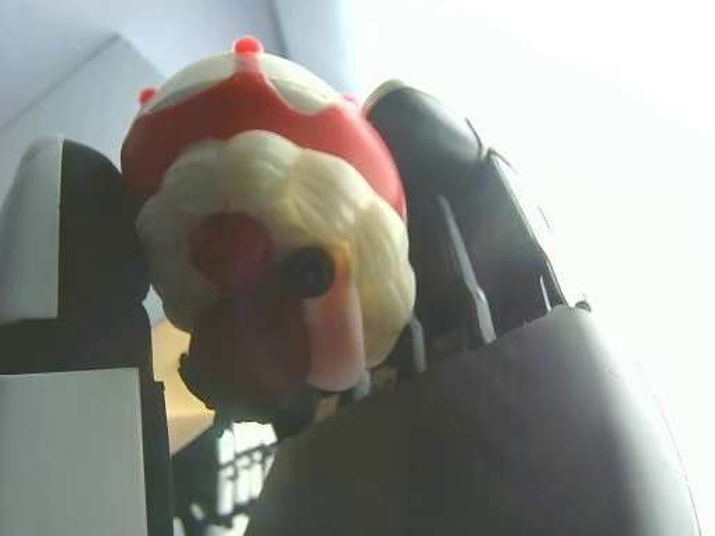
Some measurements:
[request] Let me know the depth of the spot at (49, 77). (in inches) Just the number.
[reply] 10.4
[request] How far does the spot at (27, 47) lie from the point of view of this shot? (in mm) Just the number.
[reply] 245
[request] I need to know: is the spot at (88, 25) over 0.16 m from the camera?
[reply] Yes
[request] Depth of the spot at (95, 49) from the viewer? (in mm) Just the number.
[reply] 275
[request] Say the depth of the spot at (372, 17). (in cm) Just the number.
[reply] 33.4
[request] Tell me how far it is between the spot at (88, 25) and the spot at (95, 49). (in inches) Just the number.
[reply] 0.6
